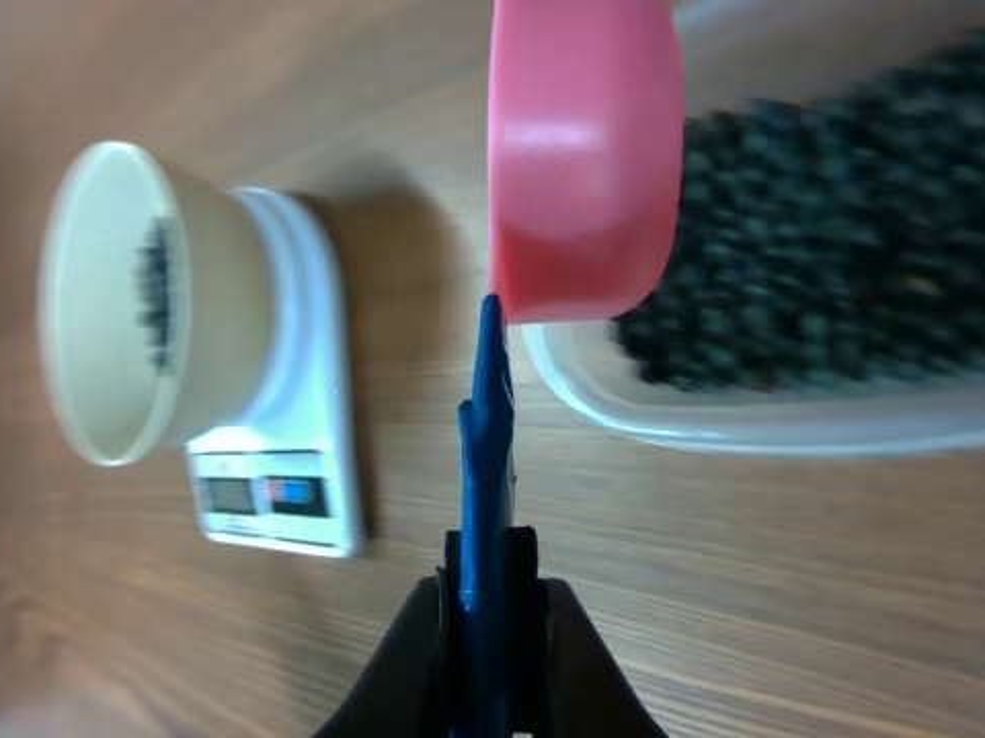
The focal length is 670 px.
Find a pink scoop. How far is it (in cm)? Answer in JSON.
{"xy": [583, 105], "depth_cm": 11.8}
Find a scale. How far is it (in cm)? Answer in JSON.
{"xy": [273, 470], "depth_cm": 39.4}
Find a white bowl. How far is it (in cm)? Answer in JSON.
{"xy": [784, 50], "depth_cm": 22.9}
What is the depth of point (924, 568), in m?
0.209
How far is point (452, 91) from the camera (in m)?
0.329
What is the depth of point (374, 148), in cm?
36.5
